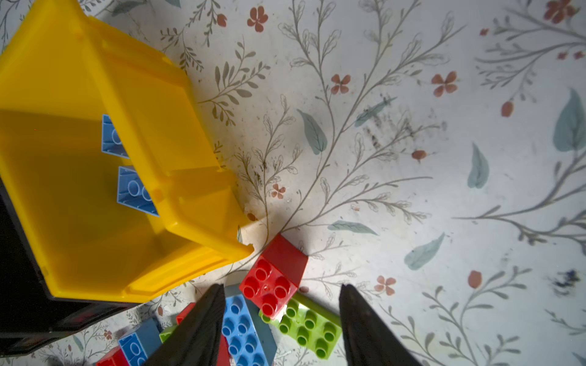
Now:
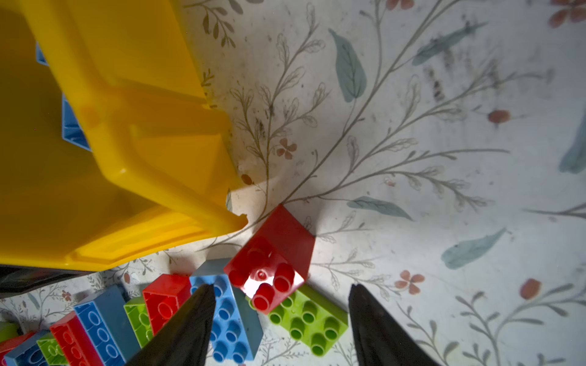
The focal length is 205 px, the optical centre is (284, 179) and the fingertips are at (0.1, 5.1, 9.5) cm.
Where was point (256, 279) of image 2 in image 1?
[262, 292]
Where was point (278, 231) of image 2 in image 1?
[278, 254]
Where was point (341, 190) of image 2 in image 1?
[322, 217]
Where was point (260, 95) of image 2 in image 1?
[255, 156]
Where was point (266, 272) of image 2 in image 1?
[269, 285]
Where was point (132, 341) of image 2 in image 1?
out of view
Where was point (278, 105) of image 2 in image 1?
[269, 161]
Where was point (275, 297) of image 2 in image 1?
[277, 304]
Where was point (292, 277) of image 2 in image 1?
[288, 286]
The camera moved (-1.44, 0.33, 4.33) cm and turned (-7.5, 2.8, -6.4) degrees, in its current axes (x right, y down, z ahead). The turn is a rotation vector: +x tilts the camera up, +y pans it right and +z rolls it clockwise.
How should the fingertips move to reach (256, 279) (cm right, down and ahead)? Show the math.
Same point in image 1: (262, 292)
Lens distortion: small, but non-square pixels can throw off triangulation
Depth ≈ 10.1 cm
Right of the camera ≈ -1.4 cm
Down from the camera ≈ 4.6 cm
From the fingertips = (right, down, depth) - fingertips = (-1.4, 4.6, 10.1) - (0.1, 5.1, 9.5) = (-1.5, -0.5, 0.6) cm
Would the fingertips close on that exact spot? maybe
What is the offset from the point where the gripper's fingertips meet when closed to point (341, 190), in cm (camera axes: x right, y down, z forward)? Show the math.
Same point in image 1: (322, 217)
Lens distortion: small
Corrected for the turn = (322, 217) rotated by (7.5, -2.8, 6.4) degrees = (308, 193)
Disparity in x = 308 - 341 = -33 px
Pixels from centre = 308 - 284 = 24 px
Depth = (focal length × move right - pixels from centre × move ahead) / disparity = (205 × (-1.44) - 24 × 4.33) / (-33) = (-295.2 - 103.92) / (-33) = -399.12 / (-33) = 12.1 cm
Right of the camera = (x - centre x) × depth / focal length = (341 - 284) × 12.1 / 205 = 3.4 cm
Down from the camera = (y - centre y) × depth / focal length = (190 - 179) × 12.1 / 205 = 0.6 cm
From the fingertips = (right, down, depth) - fingertips = (3.4, 0.6, 12.1) - (0.1, 5.1, 9.5) = (3.3, -4.5, 2.6) cm
Would the fingertips close on that exact spot? no
